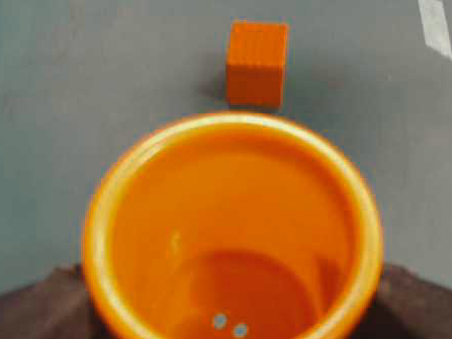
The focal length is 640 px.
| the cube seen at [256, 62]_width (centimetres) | 2.4 |
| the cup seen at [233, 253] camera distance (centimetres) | 15.7 |
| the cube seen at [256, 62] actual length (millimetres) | 34 |
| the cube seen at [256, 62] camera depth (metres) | 0.263 |
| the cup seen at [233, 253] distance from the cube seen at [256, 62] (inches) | 5.1 |
